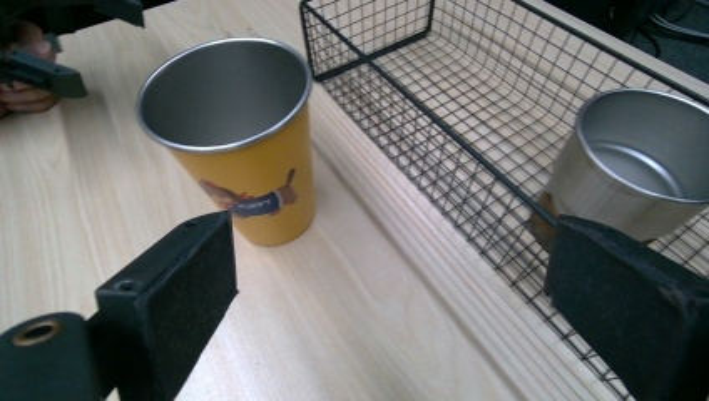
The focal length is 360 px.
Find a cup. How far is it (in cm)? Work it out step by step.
Position in the image: (223, 97)
Edges: (183, 51), (313, 191)
Span in the image = sqrt((313 - 183)^2 + (191 - 51)^2) = 191 px
Physical span: about 10.7 cm
Distance = focal length * physical span / span in the image = 360 * 10.7 / 191 = 20.2 cm
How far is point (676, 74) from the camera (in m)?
0.34
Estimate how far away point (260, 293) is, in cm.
23.4
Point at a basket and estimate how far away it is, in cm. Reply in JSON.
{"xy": [462, 79], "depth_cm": 34.6}
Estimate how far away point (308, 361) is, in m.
0.21
